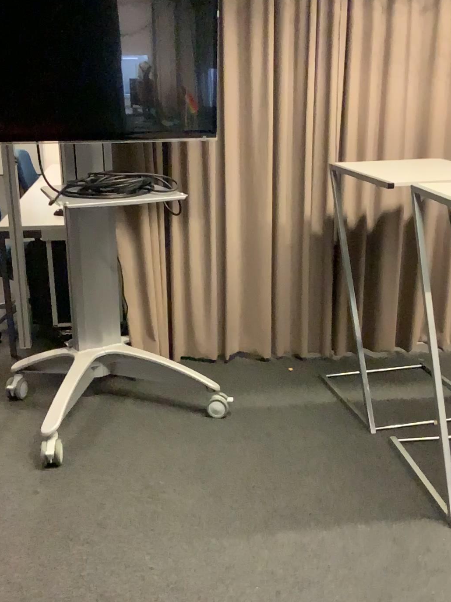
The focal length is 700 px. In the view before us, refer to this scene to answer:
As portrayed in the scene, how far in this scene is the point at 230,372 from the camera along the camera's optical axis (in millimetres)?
3653

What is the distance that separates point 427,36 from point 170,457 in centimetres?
232

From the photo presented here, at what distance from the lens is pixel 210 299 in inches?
145

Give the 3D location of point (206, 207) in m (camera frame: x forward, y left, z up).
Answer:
(3.54, 0.09, 0.47)

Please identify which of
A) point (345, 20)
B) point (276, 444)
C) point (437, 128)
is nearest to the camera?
point (276, 444)

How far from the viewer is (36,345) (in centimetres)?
391

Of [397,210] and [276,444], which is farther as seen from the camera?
[397,210]

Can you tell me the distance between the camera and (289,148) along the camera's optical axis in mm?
3504

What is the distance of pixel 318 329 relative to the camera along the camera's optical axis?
3.84 m

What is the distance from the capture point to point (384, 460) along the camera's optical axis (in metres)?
2.83

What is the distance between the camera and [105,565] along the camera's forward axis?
2240mm

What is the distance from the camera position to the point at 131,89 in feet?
9.52

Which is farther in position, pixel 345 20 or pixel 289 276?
pixel 289 276

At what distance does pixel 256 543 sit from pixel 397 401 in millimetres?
1237

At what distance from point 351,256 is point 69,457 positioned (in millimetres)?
1743

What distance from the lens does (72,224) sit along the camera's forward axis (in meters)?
3.23

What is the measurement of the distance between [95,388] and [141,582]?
1.40 metres

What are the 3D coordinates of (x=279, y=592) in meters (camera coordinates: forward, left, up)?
(2.12, -0.16, -0.87)

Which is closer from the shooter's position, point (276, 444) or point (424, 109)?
point (276, 444)

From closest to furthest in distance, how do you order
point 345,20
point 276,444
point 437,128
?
point 276,444, point 345,20, point 437,128

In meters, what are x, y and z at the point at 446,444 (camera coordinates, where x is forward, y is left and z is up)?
(2.54, -0.80, -0.52)

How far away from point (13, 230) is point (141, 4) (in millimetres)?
1383

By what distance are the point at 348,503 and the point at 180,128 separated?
1.70 m
